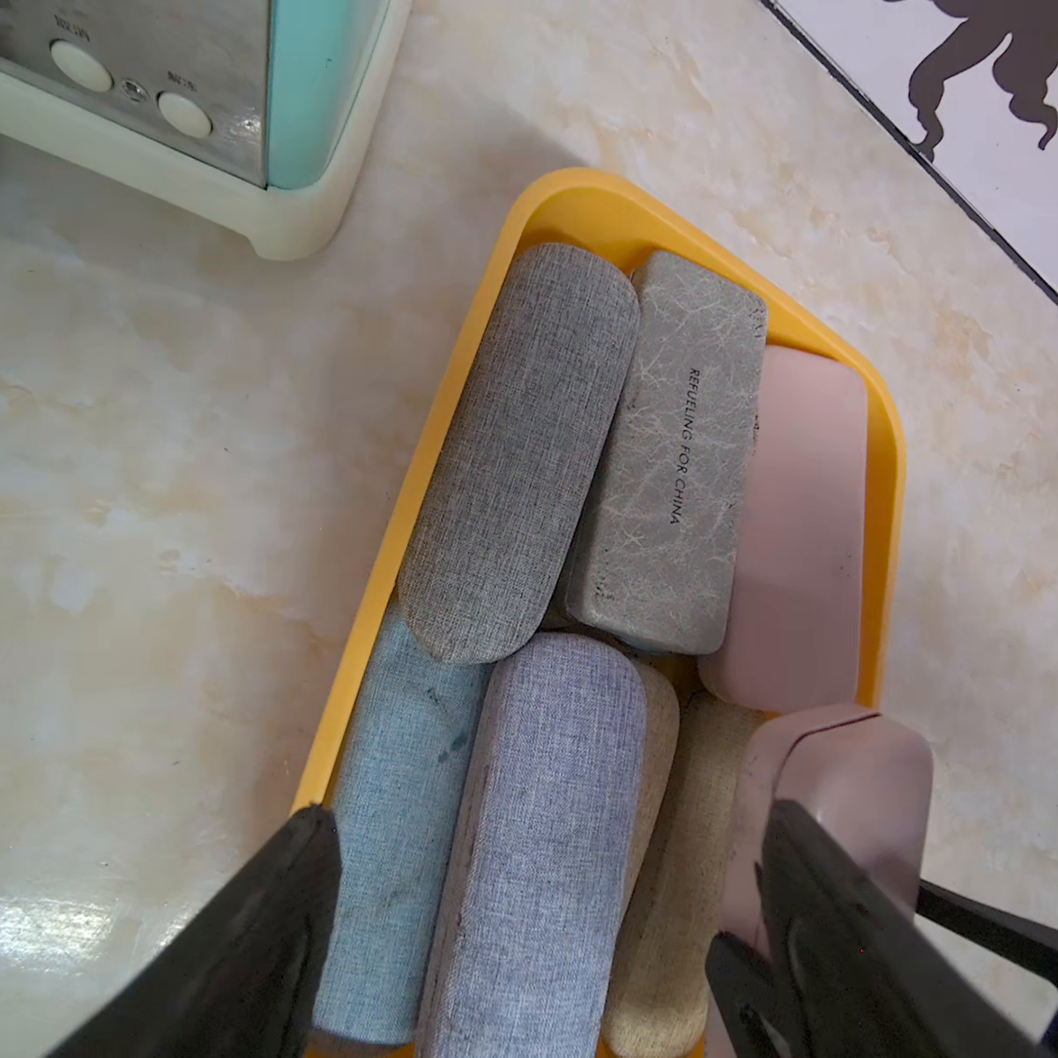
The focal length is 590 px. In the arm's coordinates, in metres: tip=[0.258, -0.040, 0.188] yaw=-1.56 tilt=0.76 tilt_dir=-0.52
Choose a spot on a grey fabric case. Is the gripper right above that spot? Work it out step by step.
Grey fabric case: pixel (649, 570)
Spot straight below the gripper: (373, 717)
Error right in the picture ≈ 0.098 m
Error up in the picture ≈ 0.051 m
Picture right, in the arm's axes = (cos(yaw), sin(yaw)) = (cos(-1.56), sin(-1.56)) = (0.011, -1.000)
Picture up, in the arm's axes = (-sin(yaw), cos(yaw)) = (1.000, 0.011)
Move = error right × picture right + error up × picture up = 0.098 × (0.011, -1.000) + 0.051 × (1.000, 0.011) = (0.052, -0.097) m
Goal = tip + move = (0.258, -0.040) + (0.052, -0.097) = (0.310, -0.137) m
Length of the move = √(0.052² + (-0.097)²) = 0.110 m
Lined up (within 0.02 m)? 0.110 ≥ 0.02, so no
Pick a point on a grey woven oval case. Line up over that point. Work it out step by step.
Grey woven oval case: pixel (525, 438)
Spot straight below the gripper: (373, 717)
Error right in the picture ≈ 0.042 m
Error up in the picture ≈ 0.095 m
Picture right, in the arm's axes = (cos(yaw), sin(yaw)) = (cos(-1.56), sin(-1.56)) = (0.011, -1.000)
Picture up, in the arm's axes = (-sin(yaw), cos(yaw)) = (1.000, 0.011)
Move = error right × picture right + error up × picture up = 0.042 × (0.011, -1.000) + 0.095 × (1.000, 0.011) = (0.095, -0.041) m
Goal = tip + move = (0.258, -0.040) + (0.095, -0.041) = (0.353, -0.081) m
Length of the move = √(0.095² + (-0.041)²) = 0.103 m
Lined up to begin with (within 0.02 m)? 0.103 ≥ 0.02, so no
